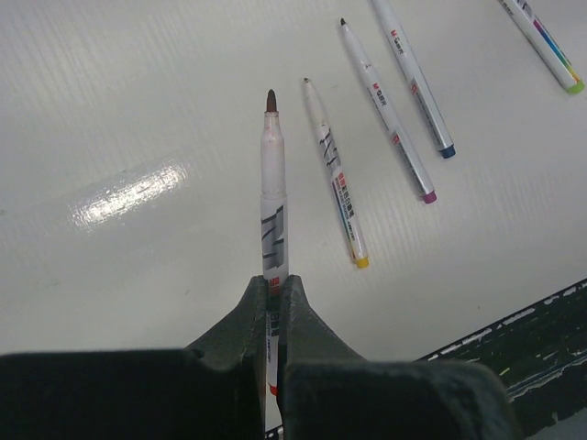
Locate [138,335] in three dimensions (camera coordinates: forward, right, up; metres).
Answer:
(0.237, -0.107, -0.075)

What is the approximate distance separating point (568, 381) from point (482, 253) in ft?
0.48

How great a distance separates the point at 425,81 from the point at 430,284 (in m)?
0.14

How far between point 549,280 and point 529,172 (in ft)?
0.30

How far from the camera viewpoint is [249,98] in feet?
0.72

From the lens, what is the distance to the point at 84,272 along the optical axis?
224 mm

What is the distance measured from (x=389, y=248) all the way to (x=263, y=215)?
151 millimetres

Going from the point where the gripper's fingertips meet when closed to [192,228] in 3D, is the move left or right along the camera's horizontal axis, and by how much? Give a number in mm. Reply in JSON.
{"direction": "left", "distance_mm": 60}

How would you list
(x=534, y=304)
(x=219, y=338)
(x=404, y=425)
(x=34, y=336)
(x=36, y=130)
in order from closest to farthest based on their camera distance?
1. (x=404, y=425)
2. (x=219, y=338)
3. (x=36, y=130)
4. (x=34, y=336)
5. (x=534, y=304)

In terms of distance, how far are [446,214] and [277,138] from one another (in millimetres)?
180

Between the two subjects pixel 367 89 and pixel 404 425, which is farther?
pixel 367 89

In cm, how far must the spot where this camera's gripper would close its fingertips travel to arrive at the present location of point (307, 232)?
9.7

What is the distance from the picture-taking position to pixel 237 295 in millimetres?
243

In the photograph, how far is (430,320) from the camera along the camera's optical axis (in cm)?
27.0

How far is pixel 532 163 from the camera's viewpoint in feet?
0.85

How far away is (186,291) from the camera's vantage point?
0.777ft

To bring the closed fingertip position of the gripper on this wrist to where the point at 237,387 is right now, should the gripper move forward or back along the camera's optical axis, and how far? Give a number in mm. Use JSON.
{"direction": "back", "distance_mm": 98}

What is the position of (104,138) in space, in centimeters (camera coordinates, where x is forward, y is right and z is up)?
(21.2, -11.6, 5.0)

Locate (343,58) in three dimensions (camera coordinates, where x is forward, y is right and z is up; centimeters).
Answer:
(22.4, 2.9, 10.4)

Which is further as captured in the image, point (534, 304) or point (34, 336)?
point (534, 304)

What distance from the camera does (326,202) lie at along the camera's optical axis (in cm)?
24.0

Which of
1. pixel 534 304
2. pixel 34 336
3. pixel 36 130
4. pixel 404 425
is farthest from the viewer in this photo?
pixel 534 304

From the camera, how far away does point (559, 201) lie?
26.9cm

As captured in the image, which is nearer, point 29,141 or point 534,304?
point 29,141

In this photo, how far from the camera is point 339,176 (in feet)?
0.76

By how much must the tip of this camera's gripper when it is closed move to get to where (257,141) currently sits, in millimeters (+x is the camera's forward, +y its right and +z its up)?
(78, -18, 76)

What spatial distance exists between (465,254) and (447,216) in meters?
0.03
